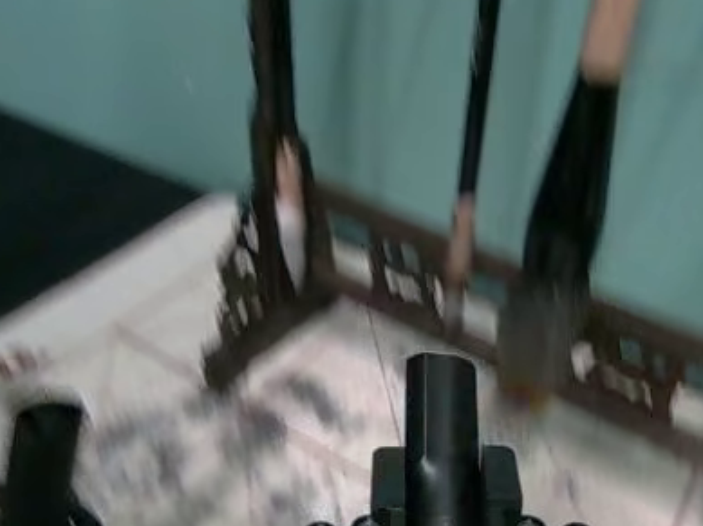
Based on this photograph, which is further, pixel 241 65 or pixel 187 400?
pixel 241 65

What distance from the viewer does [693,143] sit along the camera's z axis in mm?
313

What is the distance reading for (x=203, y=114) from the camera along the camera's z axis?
1.628 feet

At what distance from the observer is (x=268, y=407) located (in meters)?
0.295

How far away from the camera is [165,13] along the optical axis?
0.465 metres

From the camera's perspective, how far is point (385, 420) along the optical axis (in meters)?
0.288

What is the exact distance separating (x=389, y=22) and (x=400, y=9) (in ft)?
0.034

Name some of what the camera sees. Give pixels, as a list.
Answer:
- marker [443,416]

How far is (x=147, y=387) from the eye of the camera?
12.04 inches

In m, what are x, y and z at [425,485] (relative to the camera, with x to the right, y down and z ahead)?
(0.016, 0.048, 0.155)

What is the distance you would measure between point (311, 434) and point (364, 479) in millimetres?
29

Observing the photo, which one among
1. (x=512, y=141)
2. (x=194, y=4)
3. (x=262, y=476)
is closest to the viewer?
(x=262, y=476)

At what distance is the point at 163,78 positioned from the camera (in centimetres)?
50.0

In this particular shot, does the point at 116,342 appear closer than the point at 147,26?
Yes

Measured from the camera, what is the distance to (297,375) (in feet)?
1.007

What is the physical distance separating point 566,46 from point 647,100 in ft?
0.148

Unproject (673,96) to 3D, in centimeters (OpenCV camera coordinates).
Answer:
(14.5, -7.5, 30.7)

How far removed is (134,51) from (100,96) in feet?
0.223
